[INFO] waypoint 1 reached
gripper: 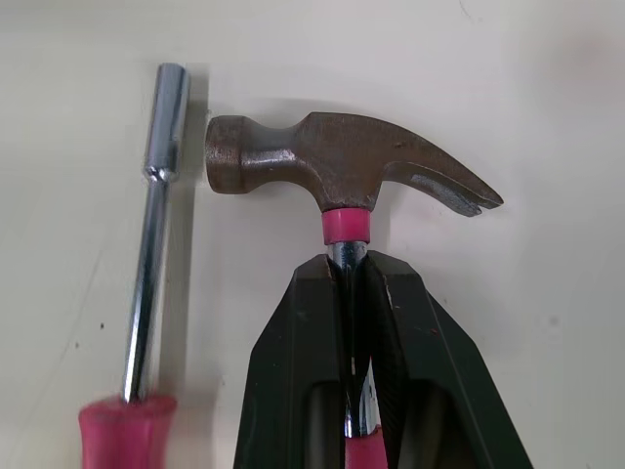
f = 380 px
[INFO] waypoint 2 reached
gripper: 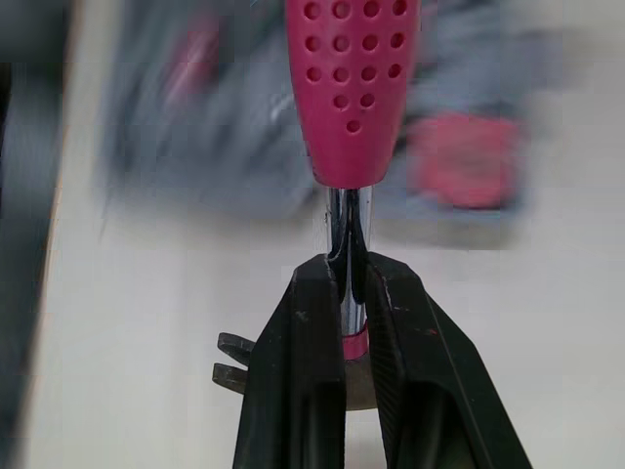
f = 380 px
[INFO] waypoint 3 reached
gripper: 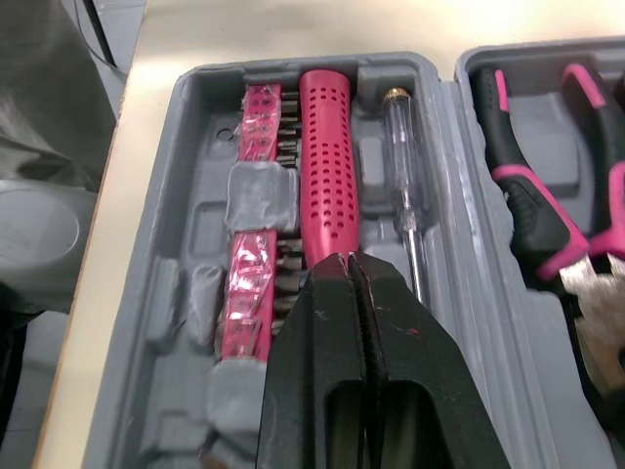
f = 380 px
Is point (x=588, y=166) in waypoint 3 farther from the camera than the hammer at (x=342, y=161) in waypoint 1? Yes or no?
Yes

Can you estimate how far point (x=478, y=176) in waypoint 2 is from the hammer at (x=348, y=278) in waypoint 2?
15.2 centimeters

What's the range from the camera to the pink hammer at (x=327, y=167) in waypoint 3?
14.7 centimeters

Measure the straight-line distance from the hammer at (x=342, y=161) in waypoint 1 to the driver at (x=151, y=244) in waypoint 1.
5.4 centimeters

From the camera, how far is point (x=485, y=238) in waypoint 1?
11.2 centimeters

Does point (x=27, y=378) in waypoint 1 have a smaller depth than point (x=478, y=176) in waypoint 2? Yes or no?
Yes

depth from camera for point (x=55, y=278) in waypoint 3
26.2 centimeters

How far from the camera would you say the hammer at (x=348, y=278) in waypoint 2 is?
9.8 centimeters

